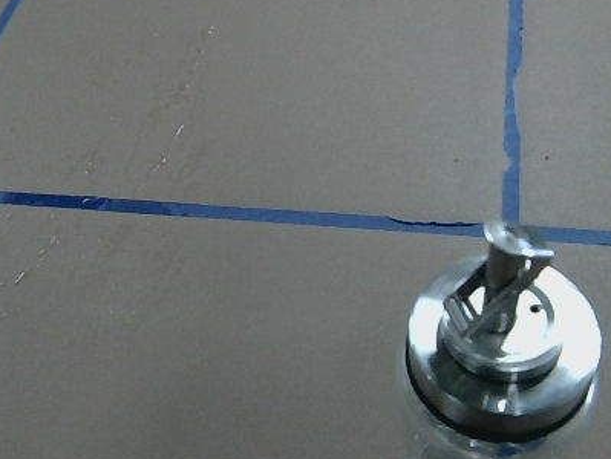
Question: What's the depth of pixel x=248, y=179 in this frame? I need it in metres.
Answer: 0.453 m

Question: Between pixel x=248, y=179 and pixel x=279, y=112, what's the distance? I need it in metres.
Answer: 0.061 m

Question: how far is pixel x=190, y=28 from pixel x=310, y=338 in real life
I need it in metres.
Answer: 0.284 m

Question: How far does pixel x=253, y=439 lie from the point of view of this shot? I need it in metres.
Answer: 0.351 m

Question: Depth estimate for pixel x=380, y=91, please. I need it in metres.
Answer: 0.487 m

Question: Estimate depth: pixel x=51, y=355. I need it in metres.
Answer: 0.391 m

